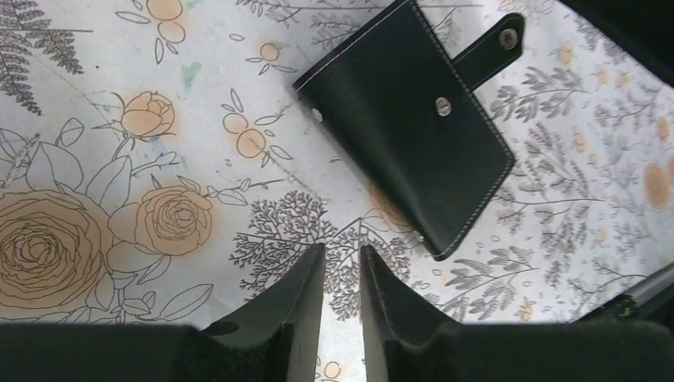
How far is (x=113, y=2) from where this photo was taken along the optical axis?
0.489 feet

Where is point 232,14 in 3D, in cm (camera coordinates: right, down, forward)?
(-4.4, -7.4, 16.9)

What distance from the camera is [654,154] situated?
32.3 cm

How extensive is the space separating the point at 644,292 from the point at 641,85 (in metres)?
0.172

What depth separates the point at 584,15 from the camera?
5.41 inches

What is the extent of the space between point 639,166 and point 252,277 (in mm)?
319

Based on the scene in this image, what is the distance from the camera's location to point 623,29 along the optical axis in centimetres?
12.4

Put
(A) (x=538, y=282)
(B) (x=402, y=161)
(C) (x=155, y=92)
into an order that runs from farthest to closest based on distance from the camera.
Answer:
(A) (x=538, y=282) → (B) (x=402, y=161) → (C) (x=155, y=92)

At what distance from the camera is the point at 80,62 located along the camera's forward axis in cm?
14.1

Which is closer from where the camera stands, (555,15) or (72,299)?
(72,299)

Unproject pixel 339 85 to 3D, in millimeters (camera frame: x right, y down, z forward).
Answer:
(1, -44, 167)

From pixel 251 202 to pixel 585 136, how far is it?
0.247m

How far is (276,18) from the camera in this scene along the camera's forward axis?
17.9 cm

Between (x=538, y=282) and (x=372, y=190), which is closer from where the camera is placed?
(x=372, y=190)

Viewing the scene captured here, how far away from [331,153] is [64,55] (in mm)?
105

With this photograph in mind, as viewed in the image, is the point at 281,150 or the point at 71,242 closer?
the point at 71,242

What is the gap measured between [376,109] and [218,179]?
0.072 metres

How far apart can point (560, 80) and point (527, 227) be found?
113mm

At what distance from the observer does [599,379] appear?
3.0 centimetres

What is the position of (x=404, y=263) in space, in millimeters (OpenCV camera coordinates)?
(33, 35, 193)

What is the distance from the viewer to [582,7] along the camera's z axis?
138 millimetres

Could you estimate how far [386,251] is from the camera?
18.9 cm

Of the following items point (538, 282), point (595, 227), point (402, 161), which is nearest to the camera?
point (402, 161)
